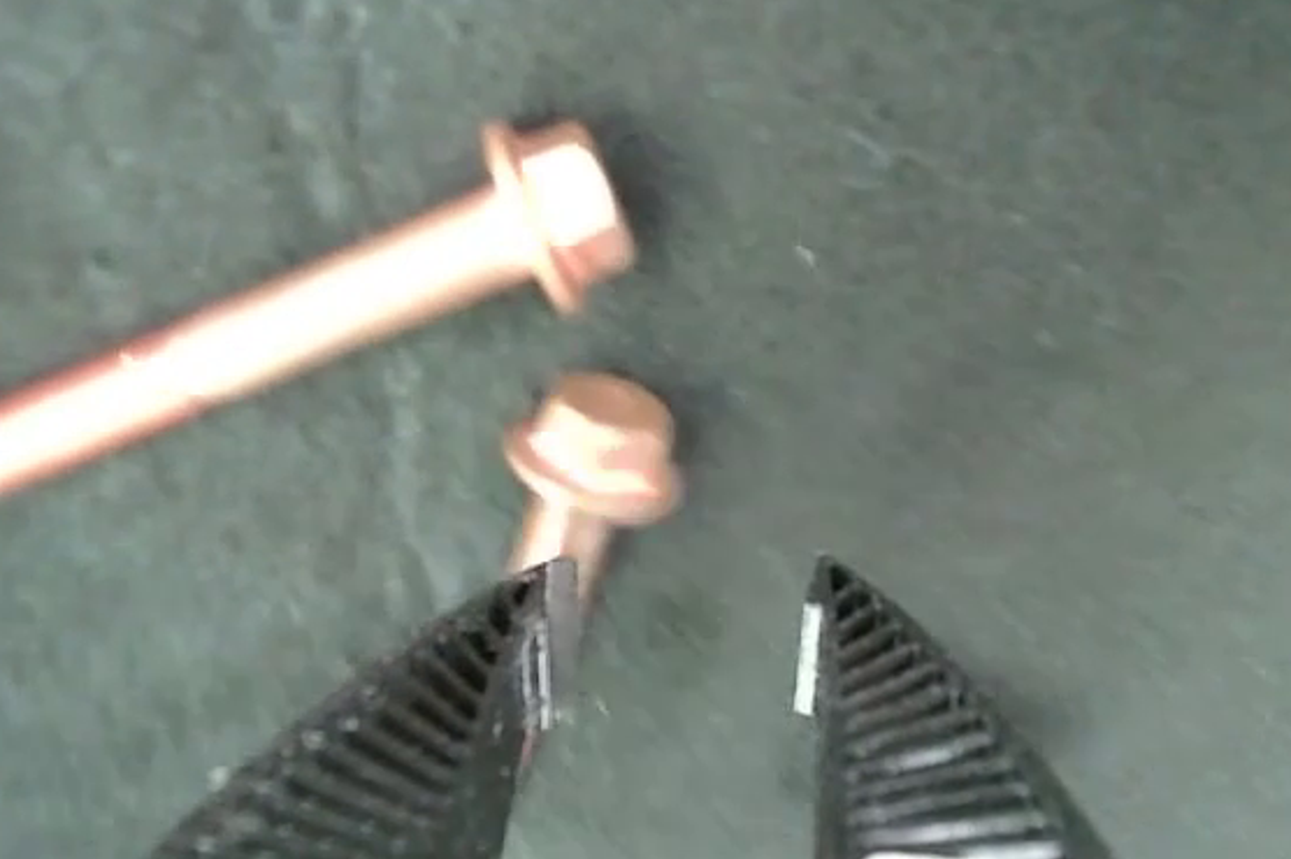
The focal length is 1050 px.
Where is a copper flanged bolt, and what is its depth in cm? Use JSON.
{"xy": [590, 456], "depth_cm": 11.9}
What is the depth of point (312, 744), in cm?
9.3
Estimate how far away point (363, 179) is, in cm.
11.0
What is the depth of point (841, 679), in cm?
10.6
